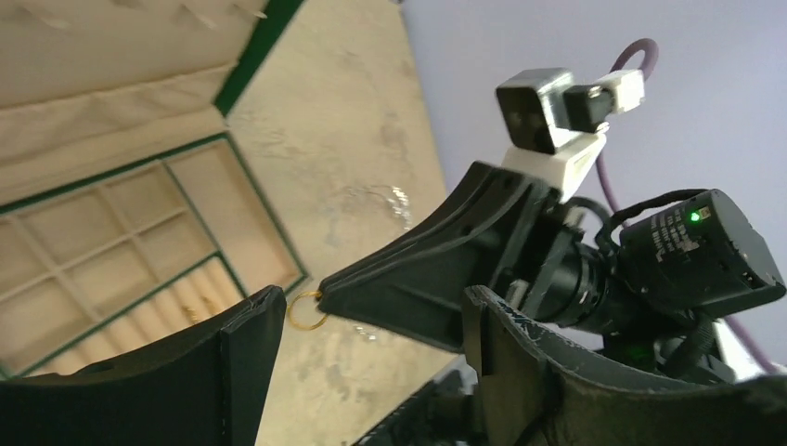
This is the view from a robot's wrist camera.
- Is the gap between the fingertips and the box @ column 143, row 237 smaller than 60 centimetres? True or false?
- true
